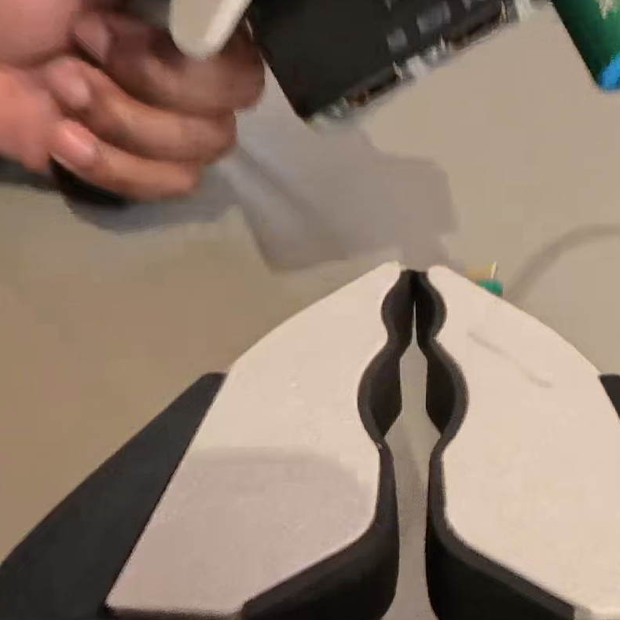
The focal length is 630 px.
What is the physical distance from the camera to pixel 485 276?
0.794 feet

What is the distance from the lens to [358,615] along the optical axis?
0.246 ft

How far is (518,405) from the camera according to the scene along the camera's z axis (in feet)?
0.28

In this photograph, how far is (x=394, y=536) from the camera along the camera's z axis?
0.08 m

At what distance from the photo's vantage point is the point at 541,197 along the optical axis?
0.27m

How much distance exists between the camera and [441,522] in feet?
0.23

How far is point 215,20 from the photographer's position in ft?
0.52

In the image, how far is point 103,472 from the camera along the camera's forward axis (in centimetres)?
8.5

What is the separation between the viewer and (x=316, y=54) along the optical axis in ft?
0.50
